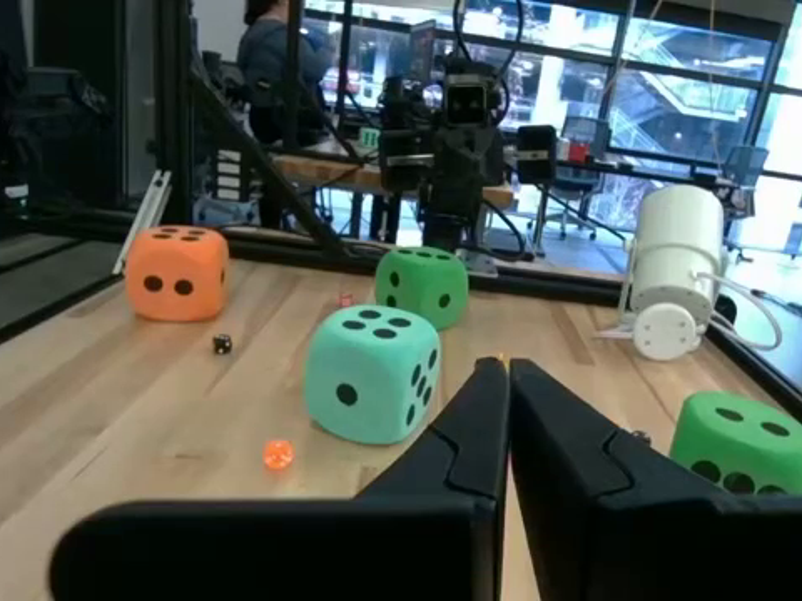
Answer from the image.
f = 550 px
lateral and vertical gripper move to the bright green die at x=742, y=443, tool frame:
right by 151 millimeters / down by 135 millimeters
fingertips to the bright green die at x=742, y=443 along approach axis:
173 millimeters
